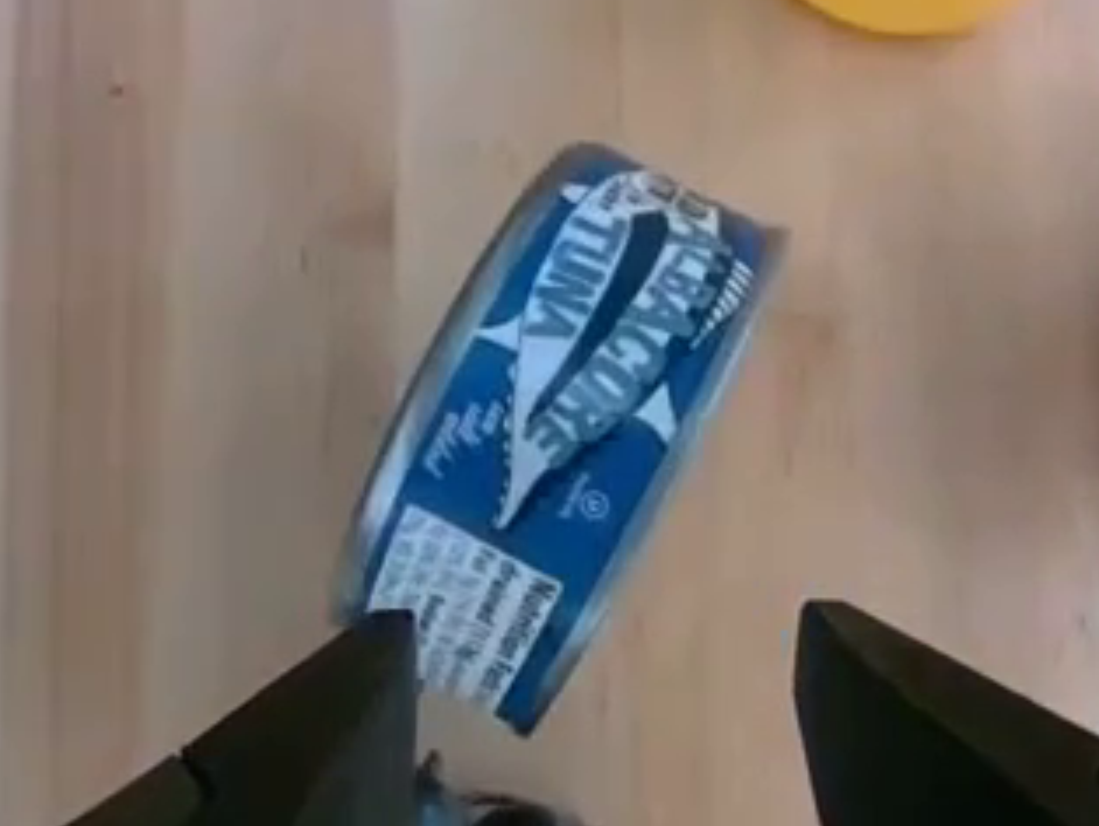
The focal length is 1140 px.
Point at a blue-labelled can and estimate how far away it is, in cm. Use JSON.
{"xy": [558, 432], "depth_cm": 13.6}
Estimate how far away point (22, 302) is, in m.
0.219
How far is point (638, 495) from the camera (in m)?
0.138
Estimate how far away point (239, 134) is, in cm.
22.7
